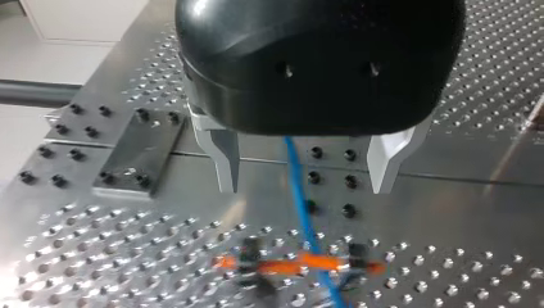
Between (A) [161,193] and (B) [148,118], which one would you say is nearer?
(A) [161,193]

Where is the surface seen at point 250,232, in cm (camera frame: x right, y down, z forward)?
(-1.9, 5.0, 29.3)

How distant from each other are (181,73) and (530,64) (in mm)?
386

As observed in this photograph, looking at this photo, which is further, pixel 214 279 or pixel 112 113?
pixel 112 113

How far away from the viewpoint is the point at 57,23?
1662 mm

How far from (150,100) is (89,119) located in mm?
61

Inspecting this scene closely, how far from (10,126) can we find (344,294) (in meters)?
1.535

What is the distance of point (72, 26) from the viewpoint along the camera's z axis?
5.460 ft

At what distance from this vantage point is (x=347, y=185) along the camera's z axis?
0.322 meters

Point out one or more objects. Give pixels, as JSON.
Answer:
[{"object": "thin blue cable", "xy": [307, 225]}]

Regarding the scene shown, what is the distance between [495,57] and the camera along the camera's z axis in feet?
1.459

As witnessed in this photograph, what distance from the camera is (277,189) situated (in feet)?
1.053

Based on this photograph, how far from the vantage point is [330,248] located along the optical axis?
283 millimetres

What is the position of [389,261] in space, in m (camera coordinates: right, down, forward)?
(0.080, 0.067, 0.276)

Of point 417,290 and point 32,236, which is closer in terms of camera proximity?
point 417,290

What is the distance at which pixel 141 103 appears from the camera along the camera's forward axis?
0.398 m

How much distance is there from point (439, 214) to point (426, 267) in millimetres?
49

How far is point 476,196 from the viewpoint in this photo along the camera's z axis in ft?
1.028
